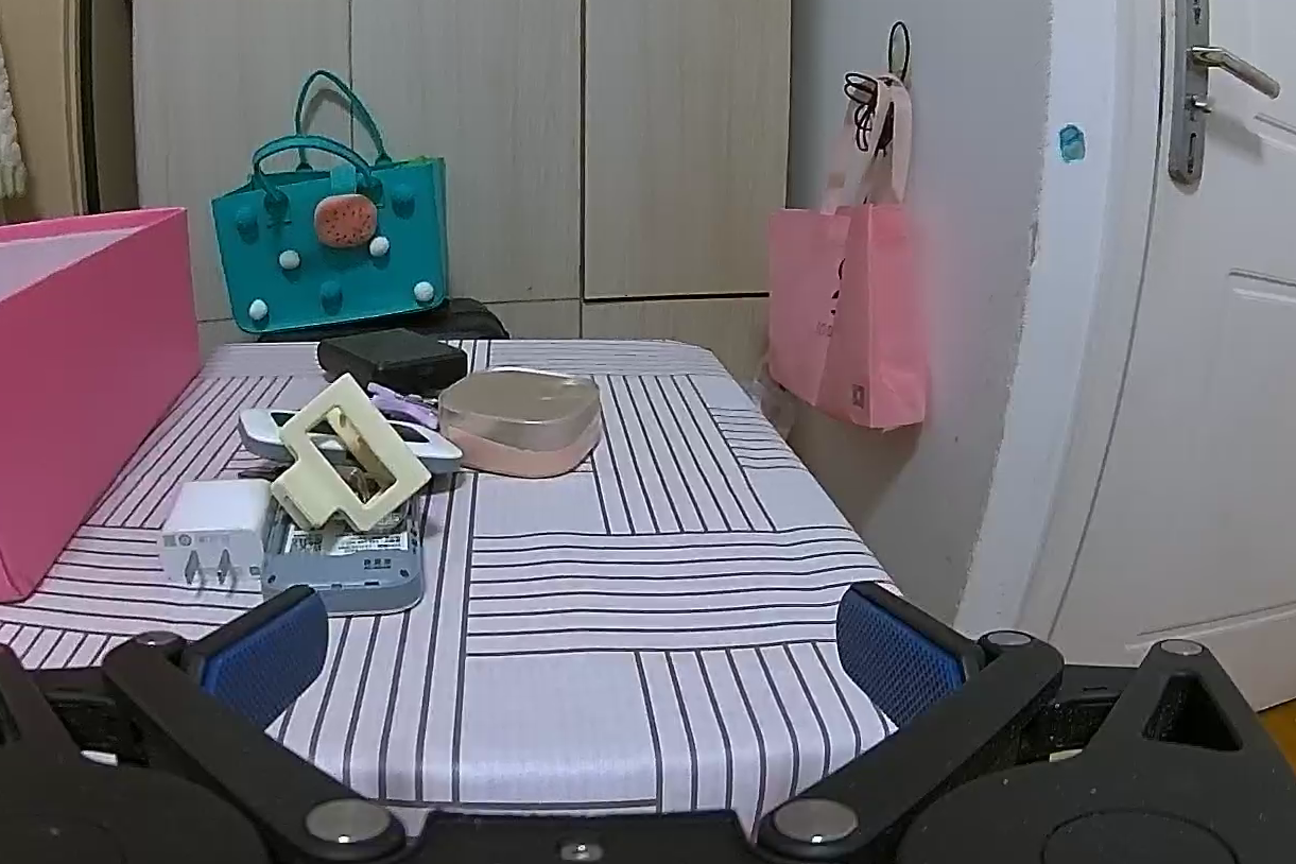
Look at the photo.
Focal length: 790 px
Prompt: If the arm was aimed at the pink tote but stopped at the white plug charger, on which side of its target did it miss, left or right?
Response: left

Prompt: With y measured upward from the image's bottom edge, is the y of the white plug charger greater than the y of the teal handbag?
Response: no

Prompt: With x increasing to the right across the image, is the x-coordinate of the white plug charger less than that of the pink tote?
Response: yes

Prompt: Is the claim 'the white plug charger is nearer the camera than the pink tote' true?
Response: yes

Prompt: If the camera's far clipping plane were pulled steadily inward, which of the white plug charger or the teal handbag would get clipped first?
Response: the teal handbag

